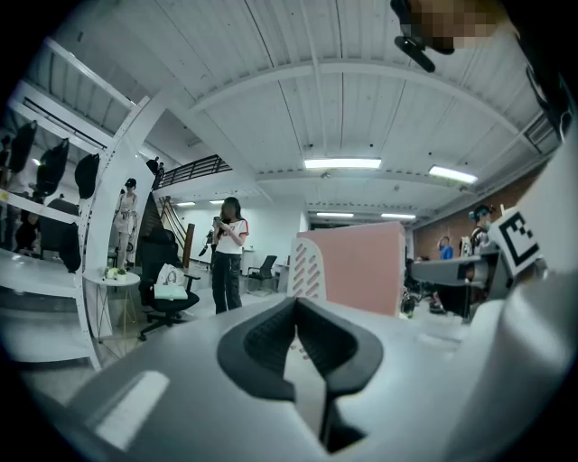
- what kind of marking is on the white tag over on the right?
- a black and white square code
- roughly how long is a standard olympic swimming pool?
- 50 metres
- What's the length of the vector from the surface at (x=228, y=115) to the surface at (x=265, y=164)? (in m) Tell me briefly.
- Straight line: 1.31 meters.
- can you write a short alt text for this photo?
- fisheye view of a busy workshop office
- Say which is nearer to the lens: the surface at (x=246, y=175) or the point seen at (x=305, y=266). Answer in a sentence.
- The nearer one is the point seen at (x=305, y=266).
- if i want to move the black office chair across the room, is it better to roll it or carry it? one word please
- roll
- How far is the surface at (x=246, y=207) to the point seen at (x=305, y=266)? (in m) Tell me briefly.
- Roughly 4.30 meters in a straight line.
